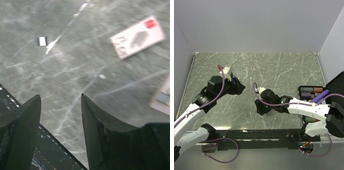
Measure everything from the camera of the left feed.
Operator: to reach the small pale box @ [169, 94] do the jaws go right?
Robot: yep
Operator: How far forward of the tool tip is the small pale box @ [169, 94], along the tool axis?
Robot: 2.7 cm
